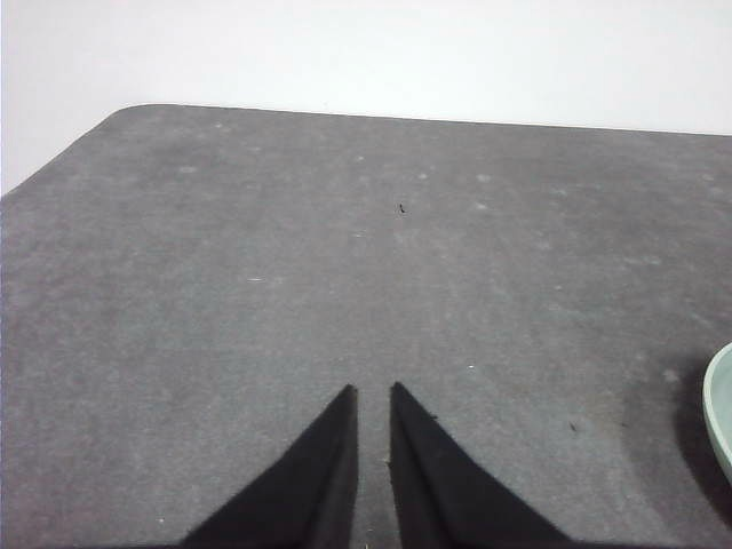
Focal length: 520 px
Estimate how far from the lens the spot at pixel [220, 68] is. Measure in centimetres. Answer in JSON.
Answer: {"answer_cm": 65.7}
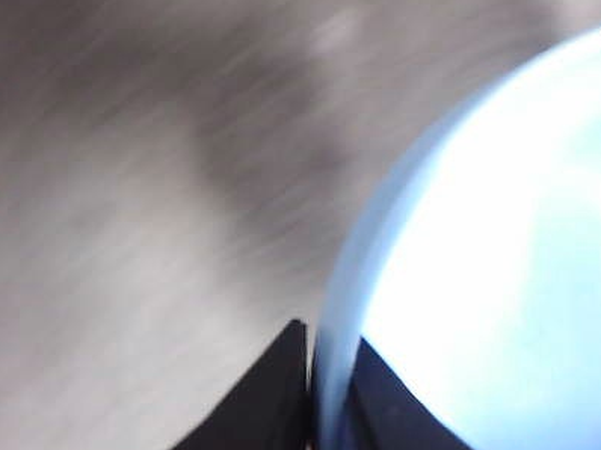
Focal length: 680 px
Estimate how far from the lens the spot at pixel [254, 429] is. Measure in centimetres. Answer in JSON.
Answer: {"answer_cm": 8.6}
